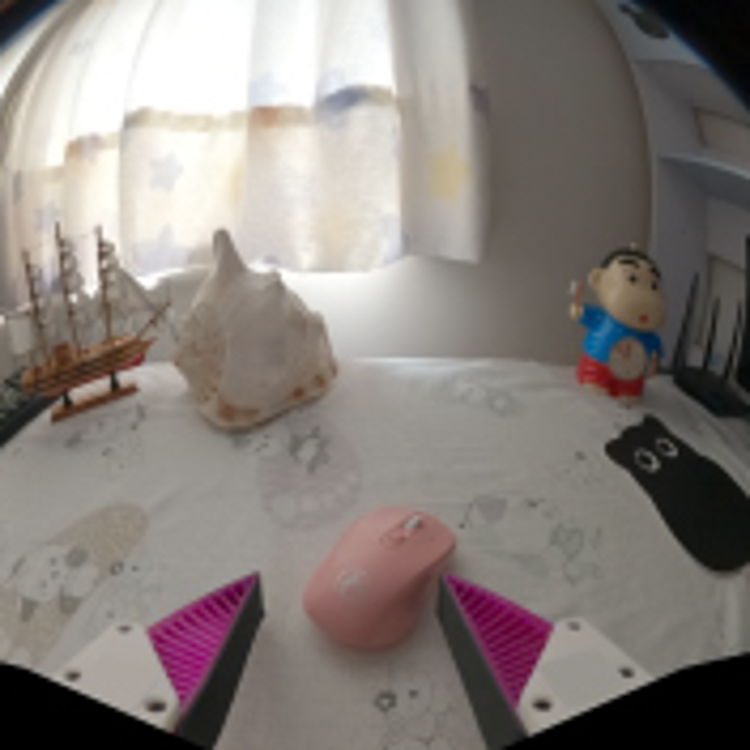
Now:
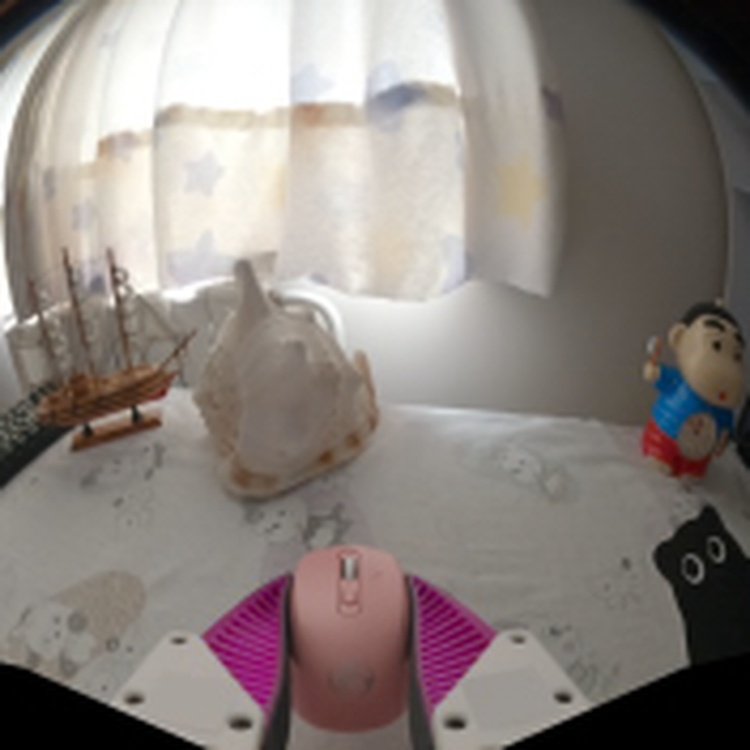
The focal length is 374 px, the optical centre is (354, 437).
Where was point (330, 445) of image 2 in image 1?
[301, 382]
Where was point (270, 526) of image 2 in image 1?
[259, 446]
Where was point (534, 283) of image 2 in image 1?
[464, 252]
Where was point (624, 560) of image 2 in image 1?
[577, 453]
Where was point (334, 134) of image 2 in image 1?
[286, 133]
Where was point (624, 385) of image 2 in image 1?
[556, 341]
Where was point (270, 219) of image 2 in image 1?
[224, 212]
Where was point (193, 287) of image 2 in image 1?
[155, 276]
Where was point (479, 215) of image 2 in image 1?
[412, 198]
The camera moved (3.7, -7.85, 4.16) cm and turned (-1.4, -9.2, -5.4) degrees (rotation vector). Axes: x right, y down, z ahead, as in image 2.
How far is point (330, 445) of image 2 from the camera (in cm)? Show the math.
In image 1: (301, 382)
Lens distortion: small
With the camera's turn undone = (301, 382) rotated by (1.4, 9.2, 5.4) degrees = (367, 371)
Parallax in y = 371 − 445 = -74 px
Pixels from centre = 371 − 437 = -66 px
Depth = (focal length × move down − pixels from centre × move ahead) ÷ parallax = (374 × (-7.85) − (-66) × 4.16) ÷ (-74) = (-2935.9 − (-274.56)) ÷ (-74) = -2661.34 ÷ (-74) = 36.0 cm
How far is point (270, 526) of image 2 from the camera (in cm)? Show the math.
In image 1: (259, 446)
Lens distortion: small
With the camera's turn undone = (259, 446) rotated by (1.4, 9.2, 5.4) degrees = (321, 431)
Parallax in y = 431 − 526 = -95 px
Pixels from centre = 431 − 437 = -6 px
Depth = (focal length × move down − pixels from centre × move ahead) ÷ parallax = (374 × (-7.85) − (-6) × 4.16) ÷ (-95) = (-2935.9 − (-24.96)) ÷ (-95) = -2910.94 ÷ (-95) = 30.6 cm
